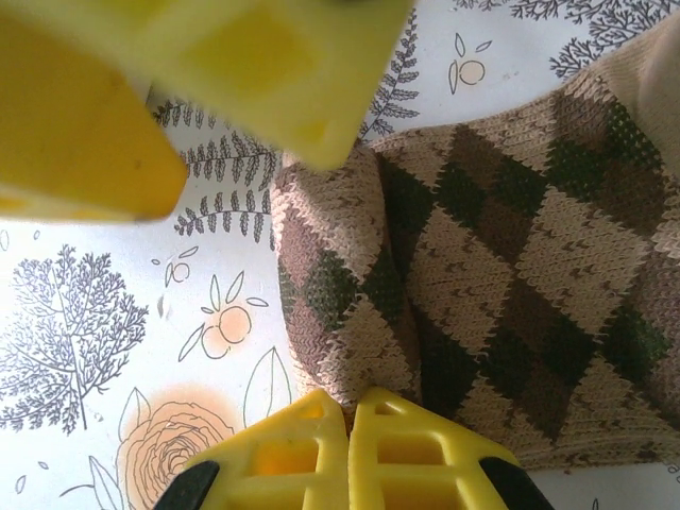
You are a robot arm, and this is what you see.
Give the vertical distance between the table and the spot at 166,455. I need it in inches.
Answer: 0.0
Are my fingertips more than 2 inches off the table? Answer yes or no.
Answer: no
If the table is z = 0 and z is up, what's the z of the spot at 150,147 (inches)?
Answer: 1.8
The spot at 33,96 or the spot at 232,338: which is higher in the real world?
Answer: spot at 33,96
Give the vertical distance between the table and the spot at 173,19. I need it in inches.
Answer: 3.5
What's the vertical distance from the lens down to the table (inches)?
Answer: 4.5
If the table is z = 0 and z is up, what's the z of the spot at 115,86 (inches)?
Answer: 2.1
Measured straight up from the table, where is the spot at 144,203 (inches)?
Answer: 1.9
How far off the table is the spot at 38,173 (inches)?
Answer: 2.5
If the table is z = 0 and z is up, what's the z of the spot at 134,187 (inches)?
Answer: 1.9
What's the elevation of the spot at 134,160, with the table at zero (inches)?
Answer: 2.0
